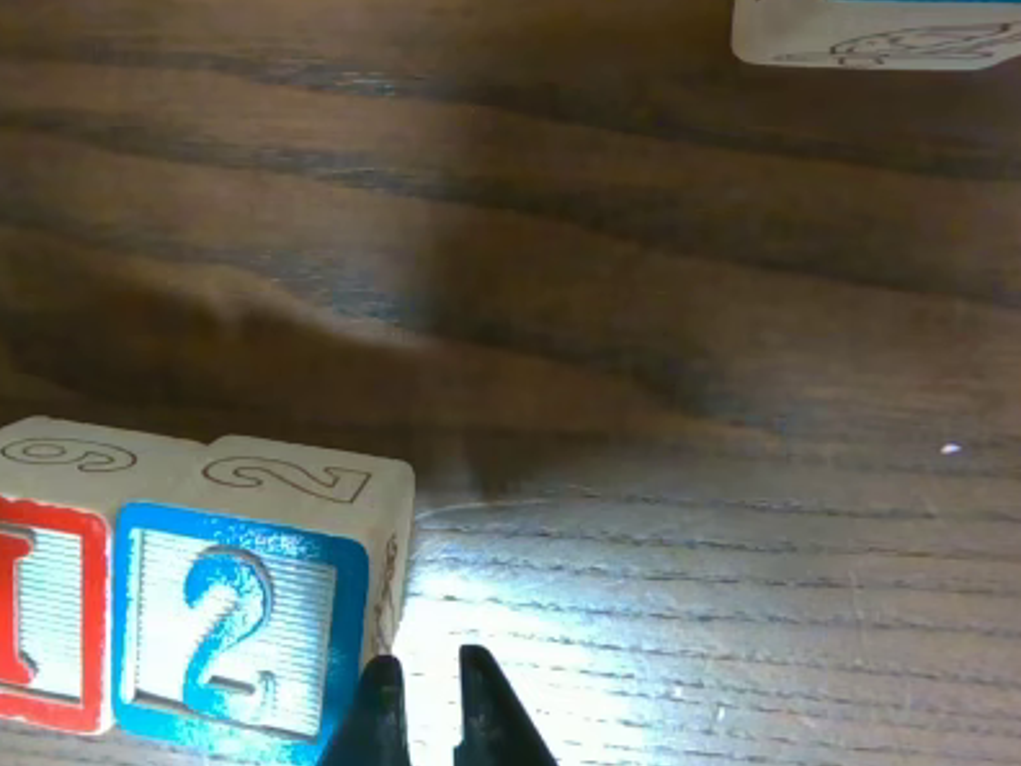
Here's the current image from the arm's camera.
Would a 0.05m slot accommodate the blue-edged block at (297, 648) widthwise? Yes.
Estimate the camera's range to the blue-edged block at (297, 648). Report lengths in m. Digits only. 0.093
